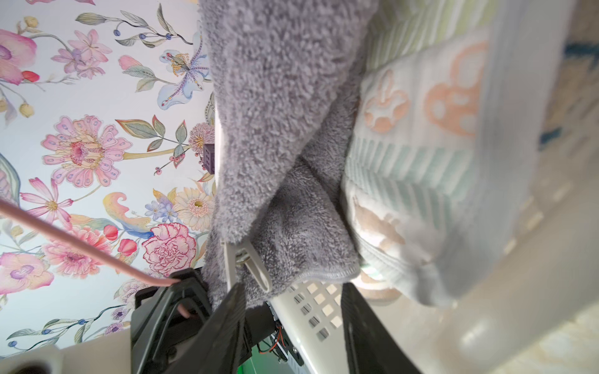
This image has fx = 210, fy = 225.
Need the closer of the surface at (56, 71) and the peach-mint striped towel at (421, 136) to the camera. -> That's the peach-mint striped towel at (421, 136).
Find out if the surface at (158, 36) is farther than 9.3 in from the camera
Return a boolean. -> True
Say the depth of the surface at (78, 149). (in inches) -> Depth: 18.4 in.
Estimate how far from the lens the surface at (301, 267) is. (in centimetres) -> It's roughly 16.0 cm from the lens.
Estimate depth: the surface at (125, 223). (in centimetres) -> Approximately 53.6 cm.
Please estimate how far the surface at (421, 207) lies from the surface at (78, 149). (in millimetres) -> Around 657 mm.
